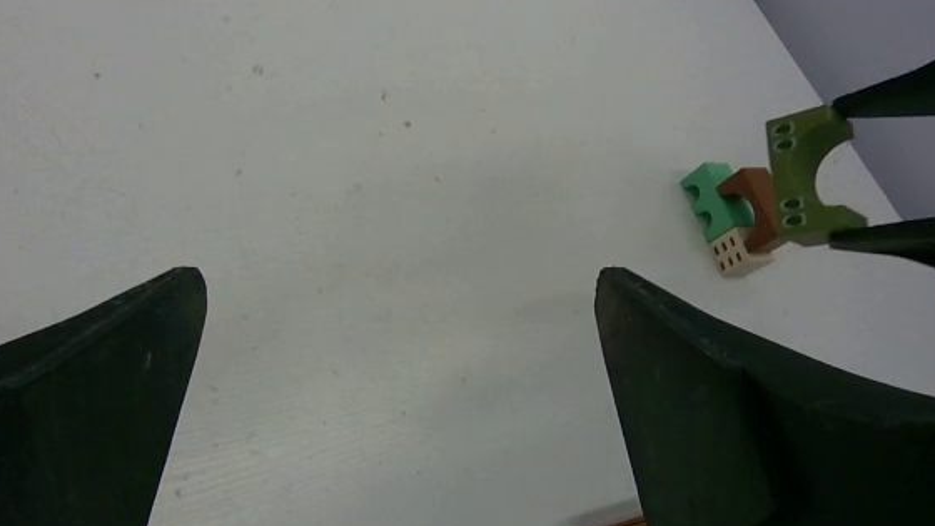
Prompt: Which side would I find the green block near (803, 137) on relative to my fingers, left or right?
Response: right

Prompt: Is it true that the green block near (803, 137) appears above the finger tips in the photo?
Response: yes

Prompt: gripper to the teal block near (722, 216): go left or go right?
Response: right

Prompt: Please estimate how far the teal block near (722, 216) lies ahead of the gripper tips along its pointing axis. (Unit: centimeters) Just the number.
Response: 25.9

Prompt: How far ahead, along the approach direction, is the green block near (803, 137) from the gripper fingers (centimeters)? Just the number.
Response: 17.1

